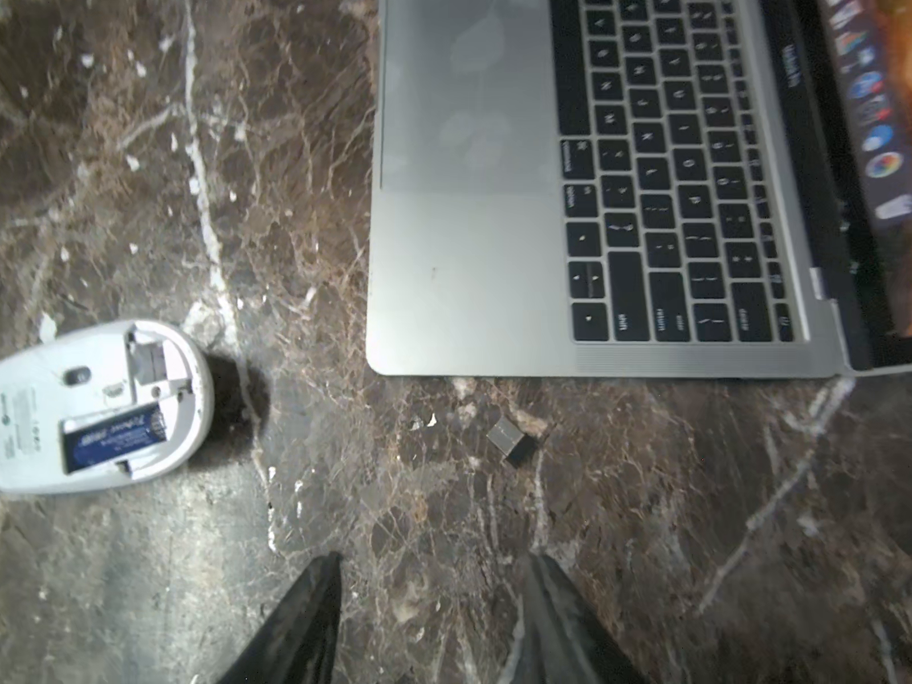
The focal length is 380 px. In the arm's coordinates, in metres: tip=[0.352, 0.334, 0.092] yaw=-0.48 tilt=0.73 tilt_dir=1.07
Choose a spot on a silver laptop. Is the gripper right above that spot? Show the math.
Silver laptop: at (661, 198)
Where the gripper would land: (425, 526)
Offset right in the image ≈ 0.114 m
Offset up in the image ≈ 0.142 m
Image right, in the arm's axes = (cos(yaw), sin(yaw)) = (cos(-0.48), sin(-0.48)) = (0.887, -0.462)
Image up, in the arm's axes = (-sin(yaw), cos(yaw)) = (0.462, 0.887)
Move = offset right * image right + offset up * image up = 0.114 * (0.887, -0.462) + 0.142 * (0.462, 0.887) = (0.167, 0.073) m
Target = tip + move = (0.352, 0.334) + (0.167, 0.073) = (0.519, 0.407) m
Length of the move = sqrt(0.167^2 + 0.073^2) = 0.182 m
Lined up (within 0.02 m)? 0.182 >= 0.02, so no
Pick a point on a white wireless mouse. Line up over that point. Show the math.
White wireless mouse: at (95, 409)
Where the gripper would land: (425, 526)
Offset right in the image ≈ -0.127 m
Offset up in the image ≈ 0.041 m
Image right, in the arm's axes = (cos(yaw), sin(yaw)) = (cos(-0.48), sin(-0.48)) = (0.887, -0.462)
Image up, in the arm's axes = (-sin(yaw), cos(yaw)) = (0.462, 0.887)
Move = offset right * image right + offset up * image up = -0.127 * (0.887, -0.462) + 0.041 * (0.462, 0.887) = (-0.094, 0.095) m
Target = tip + move = (0.352, 0.334) + (-0.094, 0.095) = (0.258, 0.429) m
Length of the move = sqrt((-0.094)^2 + 0.095^2) = 0.134 m
Lined up before the move (within 0.02 m)? 0.134 >= 0.02, so no
